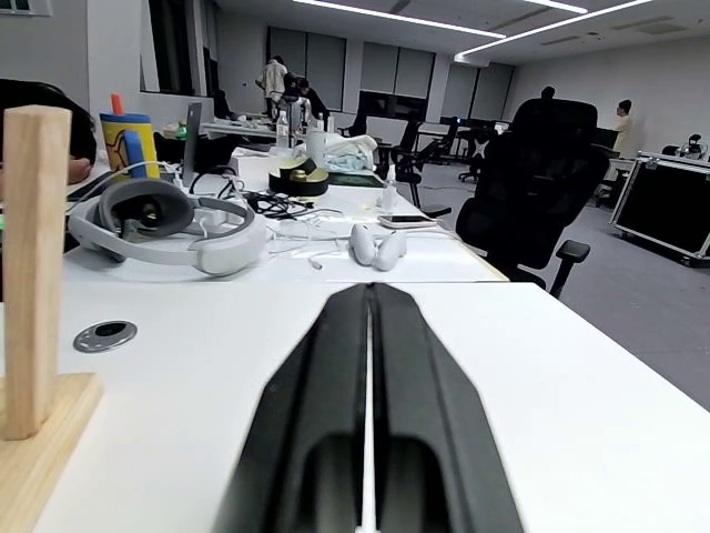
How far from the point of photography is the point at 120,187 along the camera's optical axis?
0.546m

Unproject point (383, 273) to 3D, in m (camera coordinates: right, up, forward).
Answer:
(0.039, 0.014, 0.613)

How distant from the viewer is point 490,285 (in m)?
0.603

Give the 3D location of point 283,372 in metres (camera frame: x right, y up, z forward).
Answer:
(-0.016, -0.018, 0.068)

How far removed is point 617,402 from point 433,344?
413 mm

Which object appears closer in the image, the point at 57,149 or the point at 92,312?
the point at 57,149

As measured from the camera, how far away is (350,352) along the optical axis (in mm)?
69

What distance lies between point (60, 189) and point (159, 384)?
19.5 cm

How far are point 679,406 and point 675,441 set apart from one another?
6.6 centimetres

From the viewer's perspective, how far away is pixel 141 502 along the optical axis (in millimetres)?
229

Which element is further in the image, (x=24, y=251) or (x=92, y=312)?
(x=92, y=312)

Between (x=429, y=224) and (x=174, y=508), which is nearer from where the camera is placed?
(x=174, y=508)

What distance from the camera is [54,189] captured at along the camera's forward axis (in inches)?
7.89

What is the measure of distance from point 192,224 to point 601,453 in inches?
27.87

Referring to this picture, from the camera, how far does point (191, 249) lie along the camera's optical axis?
0.488 meters

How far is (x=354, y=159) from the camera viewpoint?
1.634m

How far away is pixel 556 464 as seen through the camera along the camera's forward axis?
0.950 feet

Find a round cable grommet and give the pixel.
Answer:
(108, 334)
